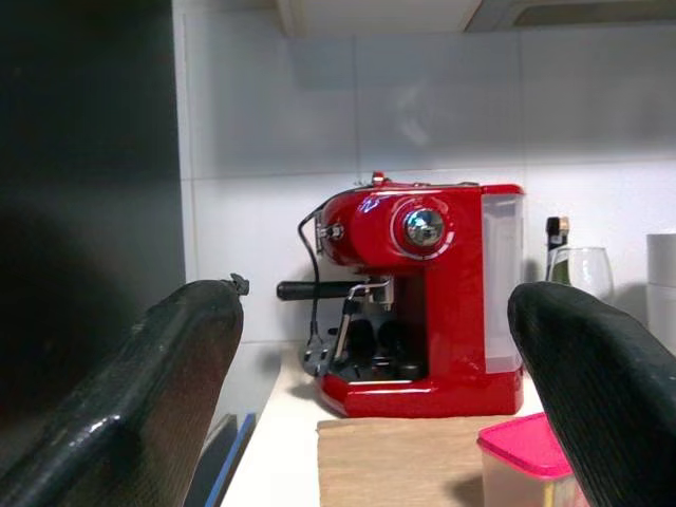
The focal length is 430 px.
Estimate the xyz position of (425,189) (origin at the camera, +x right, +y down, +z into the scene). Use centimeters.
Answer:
(9.8, -7.9, 49.4)

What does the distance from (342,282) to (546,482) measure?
1.153 feet

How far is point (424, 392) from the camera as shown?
503 mm

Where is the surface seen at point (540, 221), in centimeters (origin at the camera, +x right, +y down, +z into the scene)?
(33.3, -6.2, 71.4)

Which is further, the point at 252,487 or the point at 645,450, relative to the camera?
the point at 252,487

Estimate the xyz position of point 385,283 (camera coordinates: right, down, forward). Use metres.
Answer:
(0.058, 0.033, 0.556)

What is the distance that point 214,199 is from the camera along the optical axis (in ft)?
2.29

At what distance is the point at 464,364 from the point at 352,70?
19.08 inches

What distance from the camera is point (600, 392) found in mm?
68

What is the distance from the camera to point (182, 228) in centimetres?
68.9

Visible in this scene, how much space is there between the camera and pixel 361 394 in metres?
0.50

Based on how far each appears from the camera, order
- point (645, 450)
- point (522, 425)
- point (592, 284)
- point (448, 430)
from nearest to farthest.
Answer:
point (645, 450), point (522, 425), point (448, 430), point (592, 284)

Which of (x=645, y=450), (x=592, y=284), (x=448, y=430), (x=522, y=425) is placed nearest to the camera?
(x=645, y=450)

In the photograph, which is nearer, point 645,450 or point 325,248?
point 645,450

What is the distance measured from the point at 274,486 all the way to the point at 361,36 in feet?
2.12

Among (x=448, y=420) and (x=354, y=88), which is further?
(x=354, y=88)

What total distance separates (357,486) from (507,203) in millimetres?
345

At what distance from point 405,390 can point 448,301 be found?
4.53 inches

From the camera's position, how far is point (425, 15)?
24.90 inches

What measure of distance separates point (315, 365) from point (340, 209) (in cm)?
19.6

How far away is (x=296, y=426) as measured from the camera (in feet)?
1.63

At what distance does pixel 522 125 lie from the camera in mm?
715

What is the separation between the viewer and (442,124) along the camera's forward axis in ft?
2.31
